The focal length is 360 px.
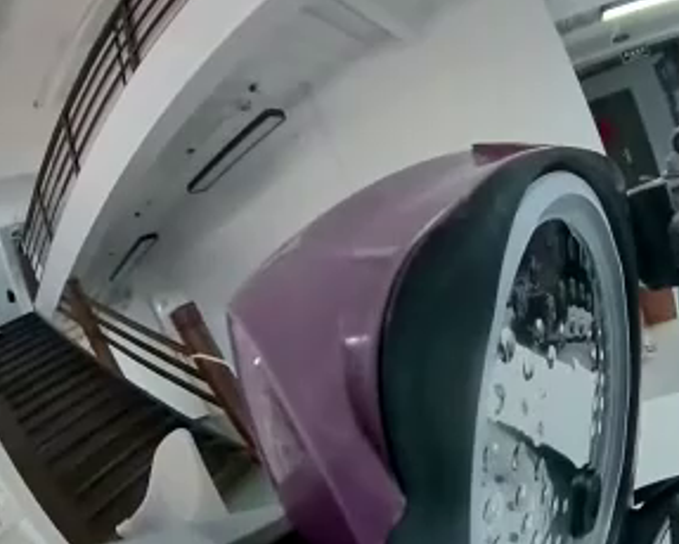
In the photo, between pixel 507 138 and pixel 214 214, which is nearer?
pixel 507 138

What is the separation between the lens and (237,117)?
3.16 metres

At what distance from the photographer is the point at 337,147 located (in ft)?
10.21

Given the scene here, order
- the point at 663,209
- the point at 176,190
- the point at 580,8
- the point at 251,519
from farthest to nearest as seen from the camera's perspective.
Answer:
1. the point at 176,190
2. the point at 580,8
3. the point at 663,209
4. the point at 251,519

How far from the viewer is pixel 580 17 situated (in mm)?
2495

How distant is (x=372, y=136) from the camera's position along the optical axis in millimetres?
2918

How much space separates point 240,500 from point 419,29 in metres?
3.56

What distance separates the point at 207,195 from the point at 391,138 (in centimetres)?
215.0

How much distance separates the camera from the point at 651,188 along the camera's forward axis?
0.19 meters

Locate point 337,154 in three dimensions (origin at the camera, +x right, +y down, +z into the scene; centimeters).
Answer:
(-4.9, -98.1, 313.0)

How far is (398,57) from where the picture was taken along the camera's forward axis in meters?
2.65

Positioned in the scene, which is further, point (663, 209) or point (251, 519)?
point (663, 209)

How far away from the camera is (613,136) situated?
354.4cm

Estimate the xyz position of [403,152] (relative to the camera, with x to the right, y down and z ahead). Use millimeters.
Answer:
(457, -947, 2813)

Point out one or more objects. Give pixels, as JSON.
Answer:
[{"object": "raised lid", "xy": [441, 374]}]

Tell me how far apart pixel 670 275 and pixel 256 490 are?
2696mm

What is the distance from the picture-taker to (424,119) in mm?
2655

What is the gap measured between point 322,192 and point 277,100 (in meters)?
0.88
